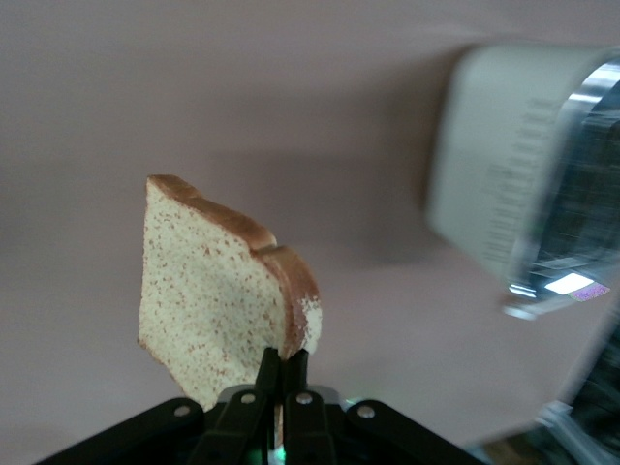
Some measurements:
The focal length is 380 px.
estimated depth of the slice at (x=208, y=292): 6.7 in
depth of the cream toaster at (x=514, y=174): 13.9 in
the spot at pixel (x=106, y=192) distance from the spot at pixel (x=69, y=363): 9.5 in
the spot at pixel (x=247, y=212) depth (from camera): 17.8 in
the spot at pixel (x=250, y=398) camera range: 4.6 in
the slice at (x=208, y=292) distance from the cream toaster at (x=514, y=174): 12.3 in
camera range to the spot at pixel (x=48, y=267): 16.1 in
